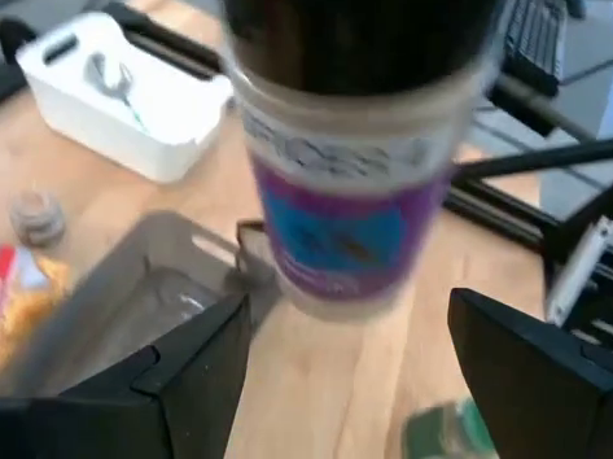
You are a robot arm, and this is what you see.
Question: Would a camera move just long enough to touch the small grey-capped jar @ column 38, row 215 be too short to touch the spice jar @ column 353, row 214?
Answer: no

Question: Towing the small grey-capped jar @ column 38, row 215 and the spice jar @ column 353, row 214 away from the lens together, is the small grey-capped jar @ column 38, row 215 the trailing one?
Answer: no

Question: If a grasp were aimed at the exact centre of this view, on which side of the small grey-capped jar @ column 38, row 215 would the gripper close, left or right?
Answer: right

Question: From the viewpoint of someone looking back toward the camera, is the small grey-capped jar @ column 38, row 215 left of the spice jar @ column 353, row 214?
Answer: no

